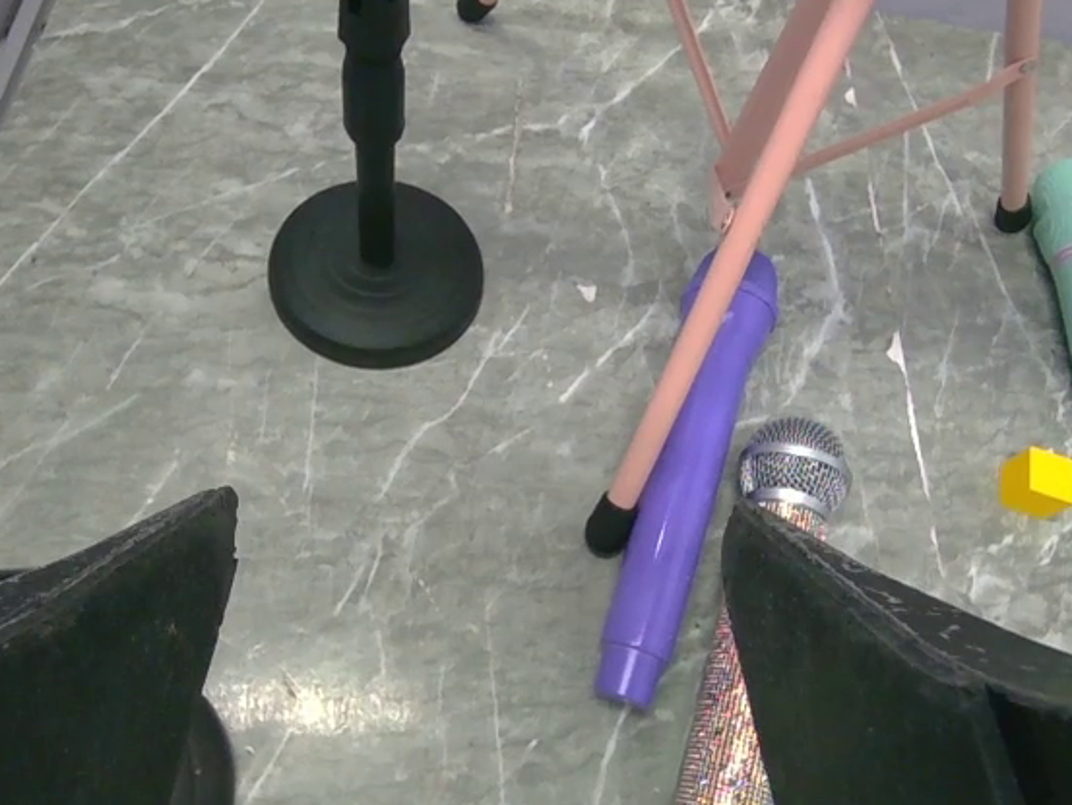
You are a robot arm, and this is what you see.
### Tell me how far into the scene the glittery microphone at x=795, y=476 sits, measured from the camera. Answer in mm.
~373 mm

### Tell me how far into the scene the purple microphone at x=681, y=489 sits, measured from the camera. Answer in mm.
~377 mm

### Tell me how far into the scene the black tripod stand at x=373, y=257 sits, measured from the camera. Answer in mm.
~416 mm

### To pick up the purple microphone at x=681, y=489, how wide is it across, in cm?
~3.0 cm

